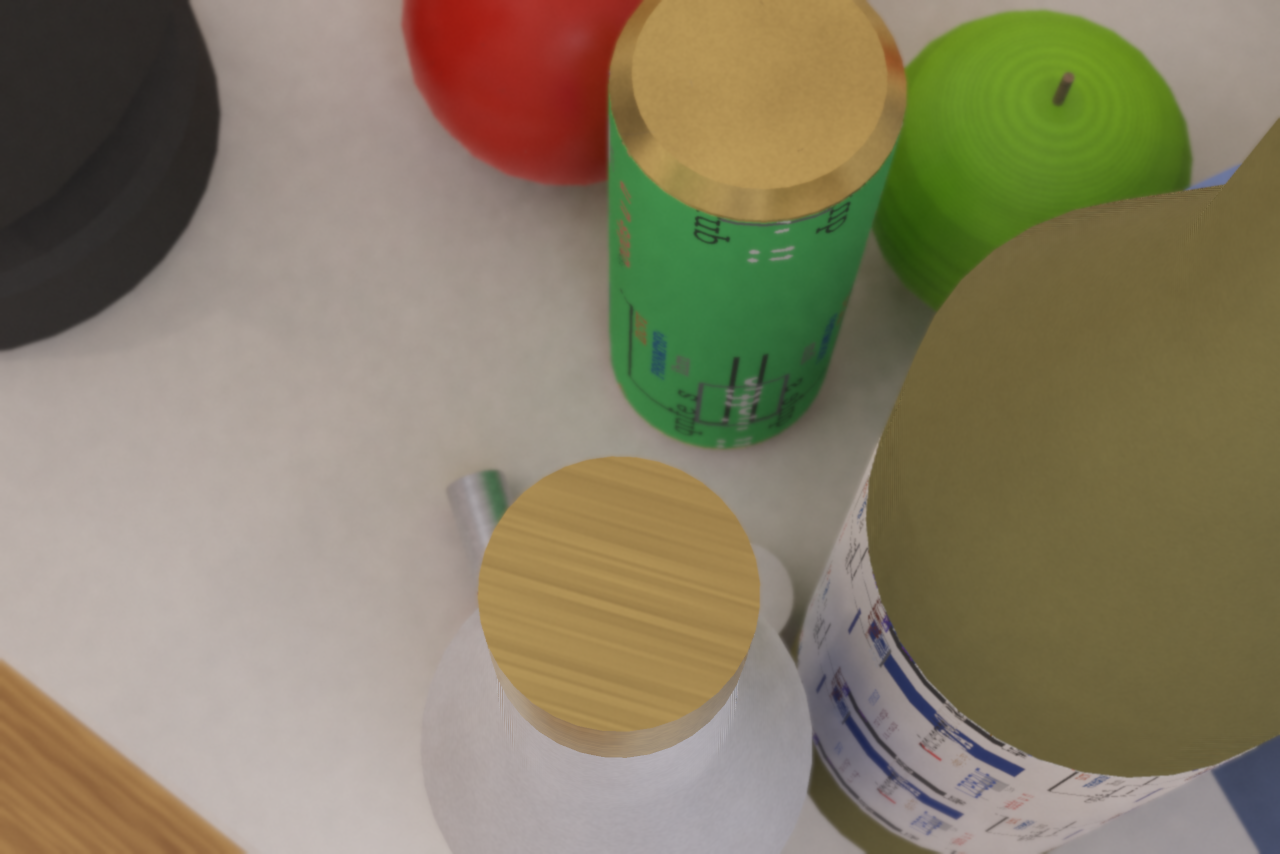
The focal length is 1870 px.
The bottle seen at (617, 680) and the can seen at (741, 204) differ in depth, and the closer of them is the bottle.
In camera coordinates, the point at (658, 58) has a depth of 330 mm.
Along the camera's viewing axis, the point at (539, 851) is 259 mm out.
The point at (839, 546) appears at a camera distance of 324 mm.
